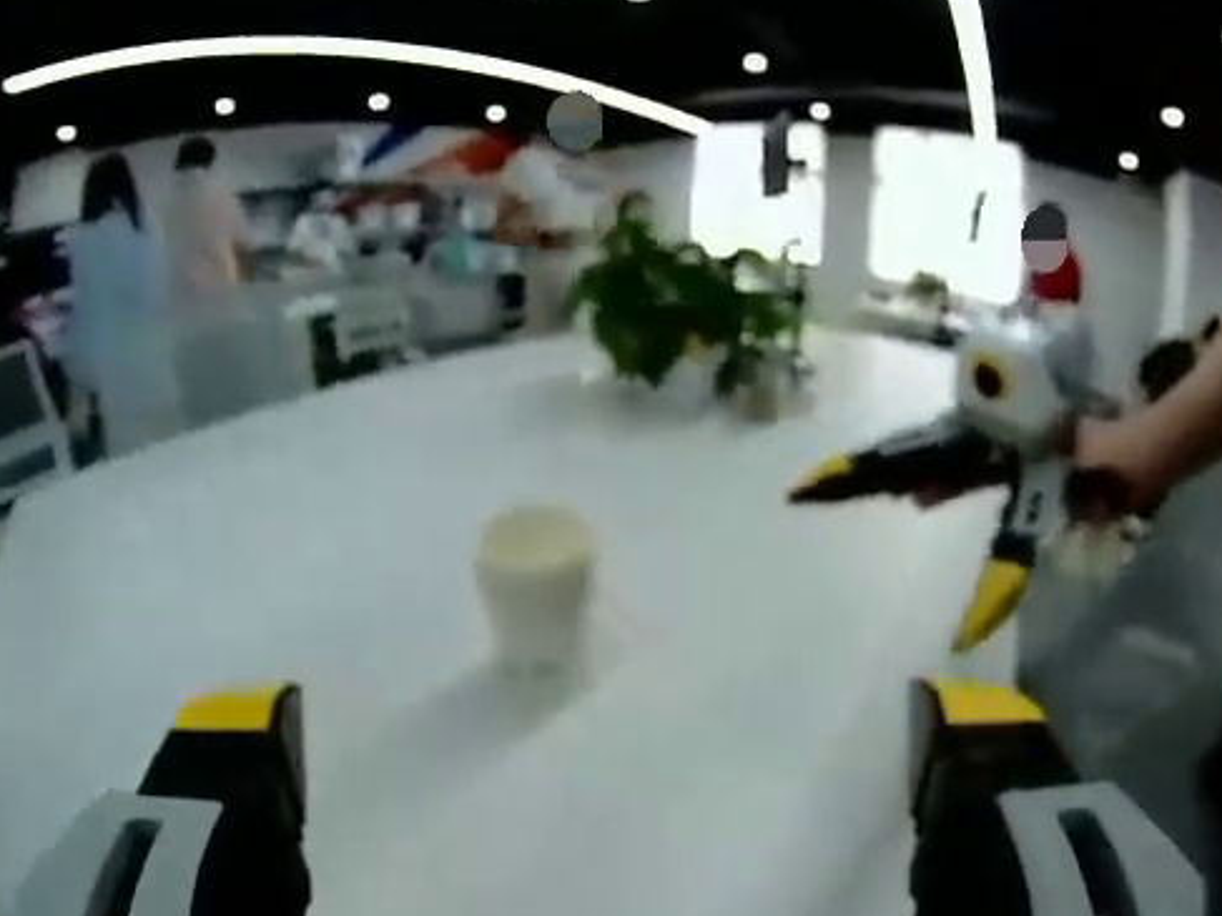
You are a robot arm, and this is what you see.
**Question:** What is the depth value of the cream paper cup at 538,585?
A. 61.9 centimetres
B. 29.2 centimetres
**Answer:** B

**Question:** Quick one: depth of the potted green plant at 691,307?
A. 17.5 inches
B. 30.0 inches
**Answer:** B

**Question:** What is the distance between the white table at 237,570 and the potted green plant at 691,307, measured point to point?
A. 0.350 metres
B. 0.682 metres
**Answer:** B

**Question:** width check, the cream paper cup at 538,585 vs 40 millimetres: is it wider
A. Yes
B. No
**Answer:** A

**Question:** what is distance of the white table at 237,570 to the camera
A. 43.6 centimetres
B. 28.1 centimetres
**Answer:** A

